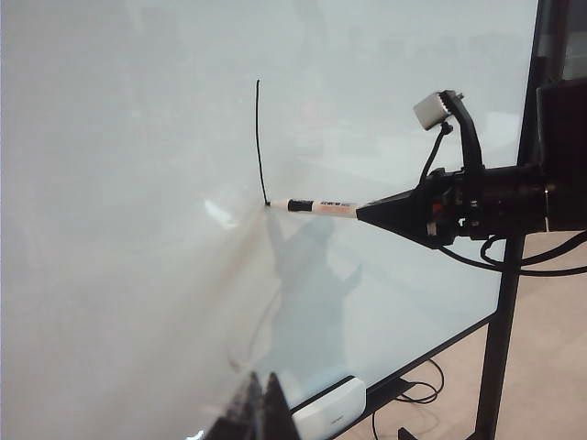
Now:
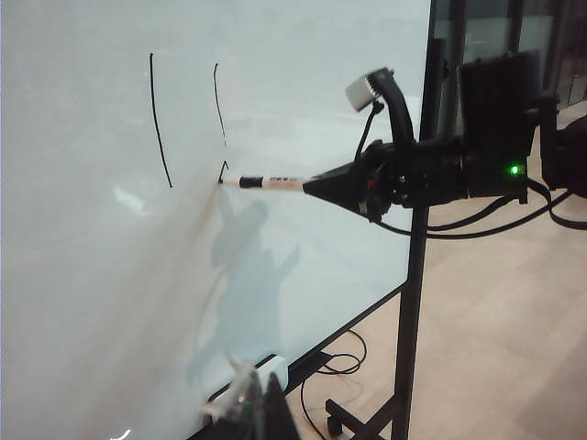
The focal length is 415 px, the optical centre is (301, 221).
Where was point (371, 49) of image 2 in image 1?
[469, 69]
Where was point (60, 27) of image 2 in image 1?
[181, 57]
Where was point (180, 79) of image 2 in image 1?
[281, 102]
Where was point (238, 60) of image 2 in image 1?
[336, 83]
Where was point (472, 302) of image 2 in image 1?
[568, 339]
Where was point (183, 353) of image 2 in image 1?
[267, 364]
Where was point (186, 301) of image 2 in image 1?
[272, 313]
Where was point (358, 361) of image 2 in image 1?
[434, 391]
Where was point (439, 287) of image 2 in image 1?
[529, 319]
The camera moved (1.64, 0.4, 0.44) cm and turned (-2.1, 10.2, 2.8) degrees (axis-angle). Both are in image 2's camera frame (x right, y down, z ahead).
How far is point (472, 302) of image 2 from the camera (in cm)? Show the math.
Same point in image 1: (568, 339)
Lens distortion: small
With the camera's turn undone = (568, 339) rotated by (2.1, -10.2, -2.8) degrees = (476, 303)
Disparity in x = 476 - 472 = 4 px, too small to triangulate
Depth by eye ≈ 189.7 cm
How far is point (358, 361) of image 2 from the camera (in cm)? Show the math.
Same point in image 1: (434, 391)
Lens distortion: small
With the camera's turn undone = (434, 391) rotated by (2.1, -10.2, -2.8) degrees = (362, 362)
Disparity in x = 362 - 358 = 4 px, too small to triangulate
Depth by eye ≈ 159.5 cm
